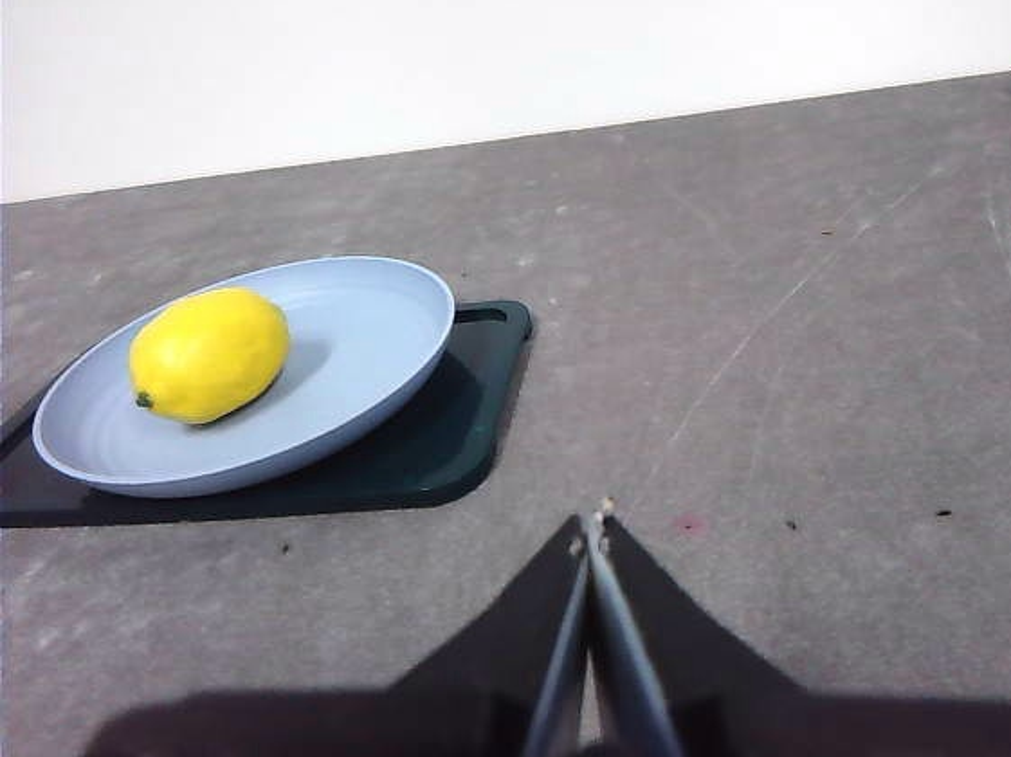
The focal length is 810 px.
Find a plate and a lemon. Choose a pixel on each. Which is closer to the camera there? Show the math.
Plate: at (370, 319), depth ≈ 44.3 cm
Lemon: at (213, 346), depth ≈ 36.5 cm
Comparison: 36.5 < 44.3
Answer: lemon
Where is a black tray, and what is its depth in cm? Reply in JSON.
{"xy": [435, 449], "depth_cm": 35.0}
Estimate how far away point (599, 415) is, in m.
0.36
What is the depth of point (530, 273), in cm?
49.8
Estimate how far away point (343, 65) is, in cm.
72.7
